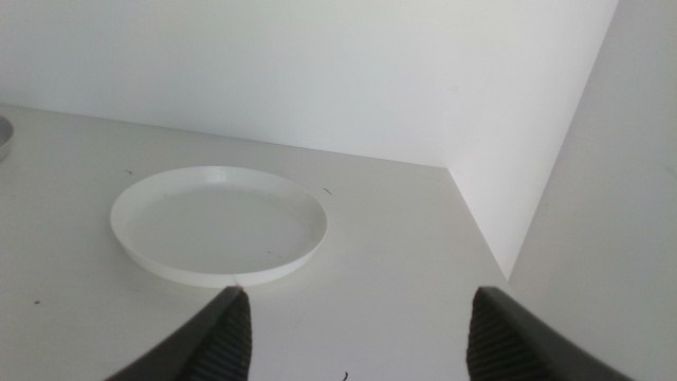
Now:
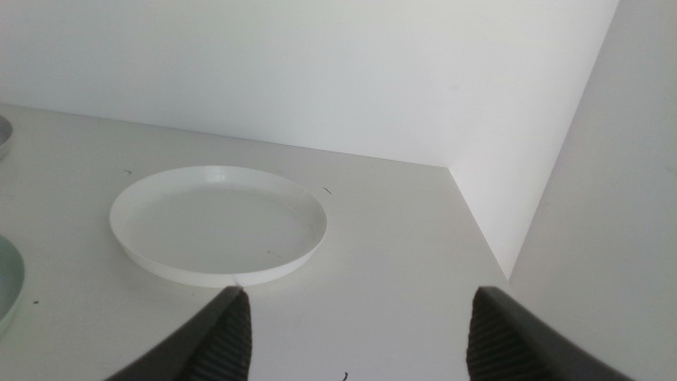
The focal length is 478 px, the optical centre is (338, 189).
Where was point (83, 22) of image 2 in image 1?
[83, 23]
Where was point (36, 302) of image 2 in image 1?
[37, 302]
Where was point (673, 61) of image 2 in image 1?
[672, 63]
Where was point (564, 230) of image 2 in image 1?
[563, 230]
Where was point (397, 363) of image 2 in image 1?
[397, 363]
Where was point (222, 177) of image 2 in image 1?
[222, 177]
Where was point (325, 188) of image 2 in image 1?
[325, 189]
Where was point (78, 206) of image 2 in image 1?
[79, 207]
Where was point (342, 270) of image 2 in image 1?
[342, 270]
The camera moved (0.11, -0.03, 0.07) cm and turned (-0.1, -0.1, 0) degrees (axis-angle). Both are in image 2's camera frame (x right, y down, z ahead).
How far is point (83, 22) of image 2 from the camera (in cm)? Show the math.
Match in image 1: (83, 23)
Lens distortion: small
Corrected for the turn = (83, 23) rotated by (0.1, 0.1, 0) degrees = (84, 22)
Shift in x = 84 - 83 = 1 px, too small to triangulate
Estimated depth ≈ 57.3 cm
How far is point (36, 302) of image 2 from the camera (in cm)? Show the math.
Match in image 1: (37, 302)
Lens distortion: small
Corrected for the turn = (37, 302) rotated by (0.1, 0.1, 0) degrees = (38, 301)
Shift in x = 38 - 36 = 2 px, too small to triangulate
Estimated depth ≈ 32.8 cm
